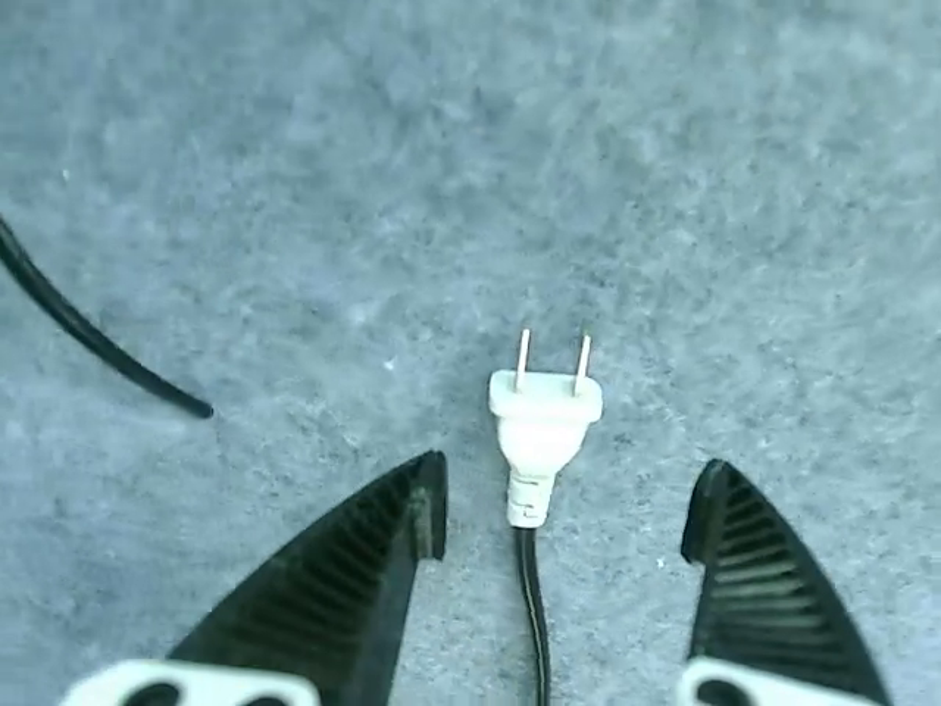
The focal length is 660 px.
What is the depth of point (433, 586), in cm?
17.4
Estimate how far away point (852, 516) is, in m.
0.167
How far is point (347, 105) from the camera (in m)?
0.127
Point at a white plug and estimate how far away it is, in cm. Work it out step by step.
Pixel: (544, 411)
Endpoints: (498, 433), (600, 417)
Apparent size = √((600 − 498)² + (433 − 417)²) = 103 px
Actual size ≈ 2.3 cm
Distance = focal length × actual size / apparent size = 660 × 2.3 / 103 = 14.7 cm
